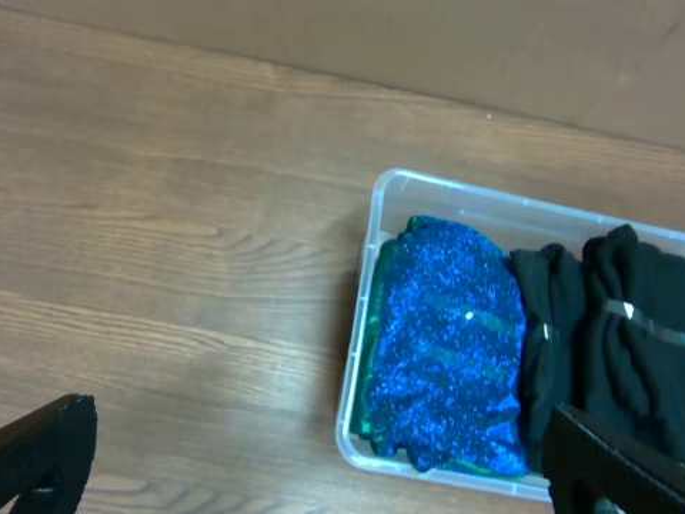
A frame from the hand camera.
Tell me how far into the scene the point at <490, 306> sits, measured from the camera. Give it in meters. 0.443 m
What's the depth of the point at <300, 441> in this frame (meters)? 0.500 m
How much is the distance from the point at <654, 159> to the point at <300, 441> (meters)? 0.646 m
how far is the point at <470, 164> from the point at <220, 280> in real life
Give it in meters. 0.371 m
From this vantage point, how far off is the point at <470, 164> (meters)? 0.648 m
